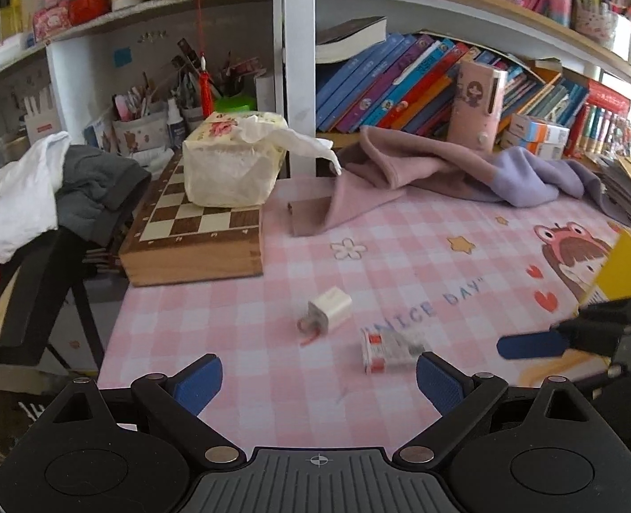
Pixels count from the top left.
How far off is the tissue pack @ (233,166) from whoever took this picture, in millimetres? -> approximately 312 mm
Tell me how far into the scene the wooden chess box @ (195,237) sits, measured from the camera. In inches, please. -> approximately 12.2 in
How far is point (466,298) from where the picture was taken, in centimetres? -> approximately 31.6 cm
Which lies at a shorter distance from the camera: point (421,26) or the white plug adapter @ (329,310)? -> the white plug adapter @ (329,310)
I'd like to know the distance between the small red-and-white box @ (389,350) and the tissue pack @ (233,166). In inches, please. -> approximately 8.8 in
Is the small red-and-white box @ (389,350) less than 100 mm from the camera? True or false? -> false
